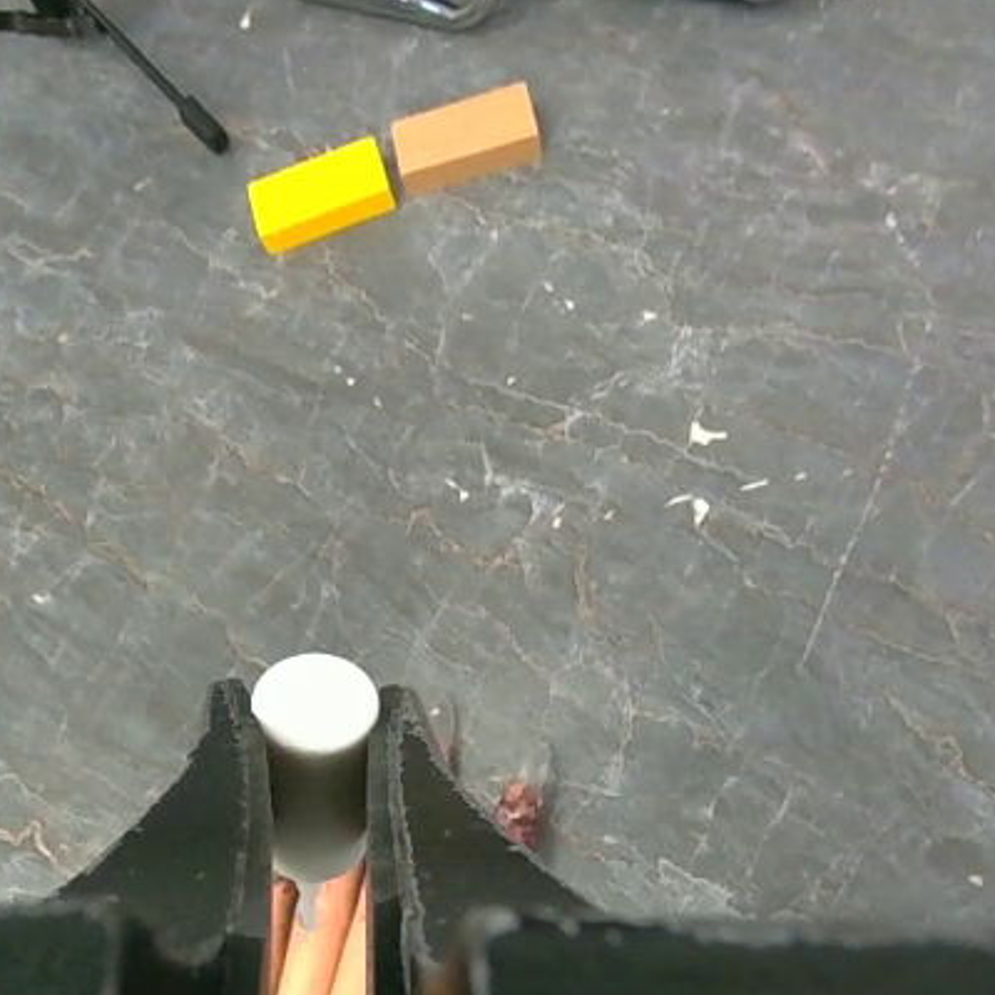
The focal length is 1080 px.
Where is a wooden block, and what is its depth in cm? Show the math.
Position in the image: (473, 138)
Edge pixels: (395, 160), (536, 119)
Size in pixels = √((536 − 395)² + (160 − 119)²) = 147 px
Physical size ≈ 5.0 cm
Depth = focal length × physical size ÷ size in pixels = 1080 × 5.0 ÷ 147 = 36.7 cm
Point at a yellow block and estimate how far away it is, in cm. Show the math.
Position in the image: (327, 192)
Edge pixels: (255, 221), (385, 171)
Size in pixels = √((385 − 255)² + (221 − 171)²) = 139 px
Physical size ≈ 5.0 cm
Depth = focal length × physical size ÷ size in pixels = 1080 × 5.0 ÷ 139 = 38.8 cm
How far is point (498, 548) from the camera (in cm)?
33.6
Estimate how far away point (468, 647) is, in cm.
32.8
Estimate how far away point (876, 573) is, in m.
0.30
